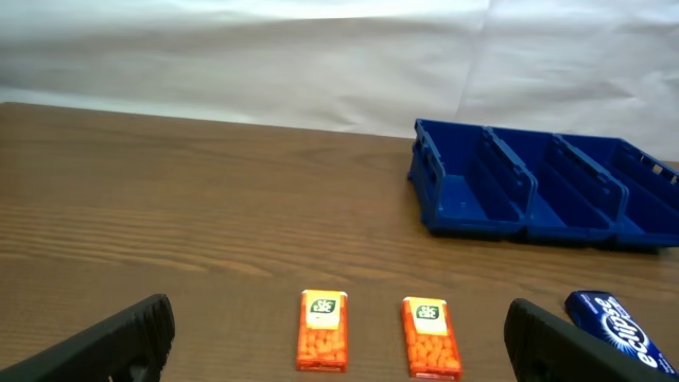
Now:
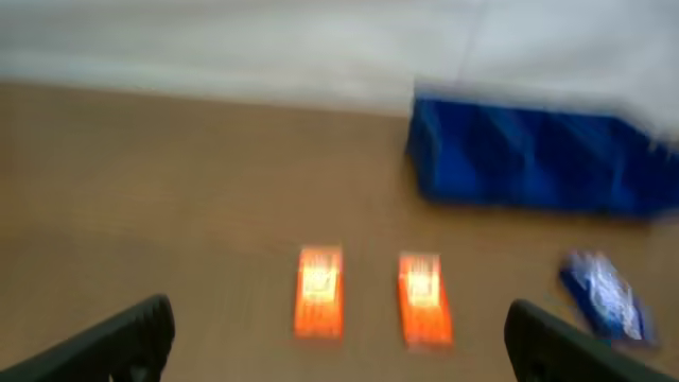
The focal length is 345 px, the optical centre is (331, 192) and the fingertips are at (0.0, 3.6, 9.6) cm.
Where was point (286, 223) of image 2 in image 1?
[286, 251]
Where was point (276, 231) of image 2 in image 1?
[276, 260]
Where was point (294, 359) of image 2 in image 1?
out of view
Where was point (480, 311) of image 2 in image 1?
[489, 343]
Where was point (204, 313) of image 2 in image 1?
[202, 345]
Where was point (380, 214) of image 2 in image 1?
[383, 242]
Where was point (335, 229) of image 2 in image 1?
[336, 258]
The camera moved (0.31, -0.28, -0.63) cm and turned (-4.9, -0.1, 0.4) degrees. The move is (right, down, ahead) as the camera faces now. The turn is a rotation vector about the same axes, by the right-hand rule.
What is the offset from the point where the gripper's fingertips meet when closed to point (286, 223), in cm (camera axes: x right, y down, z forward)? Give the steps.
Match in image 1: (286, 251)
Lens distortion: small
With the camera's turn undone = (286, 251) rotated by (4.9, 0.1, -0.4) degrees = (287, 221)
Parallax in y = 221 - 223 = -2 px, too small to triangulate
Depth ~ 33.9 cm
Right of the camera = (x - centre x) * depth / focal length = (286 - 331) * 33.9 / 345 = -4.4 cm
Down from the camera = (y - centre y) * depth / focal length = (223 - 192) * 33.9 / 345 = 3.0 cm
From the fingertips = (right, down, depth) - fingertips = (-4.4, 3.0, 33.9) - (0.0, 3.6, 9.6) = (-4.4, -0.6, 24.3) cm
If I closed now, would that point be between the fingertips? no
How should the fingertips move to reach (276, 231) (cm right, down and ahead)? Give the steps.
Match in image 1: (276, 260)
Lens distortion: small
With the camera's turn undone = (276, 260) rotated by (4.9, 0.1, -0.4) degrees = (278, 230)
Parallax in x = 278 - 276 = 2 px, too small to triangulate
Depth ~ 33.0 cm
Right of the camera = (x - centre x) * depth / focal length = (276 - 331) * 33.0 / 345 = -5.3 cm
Down from the camera = (y - centre y) * depth / focal length = (231 - 192) * 33.0 / 345 = 3.7 cm
From the fingertips = (right, down, depth) - fingertips = (-5.3, 3.7, 33.0) - (0.0, 3.6, 9.6) = (-5.3, 0.1, 23.4) cm
If I closed now, would that point be between the fingertips? no
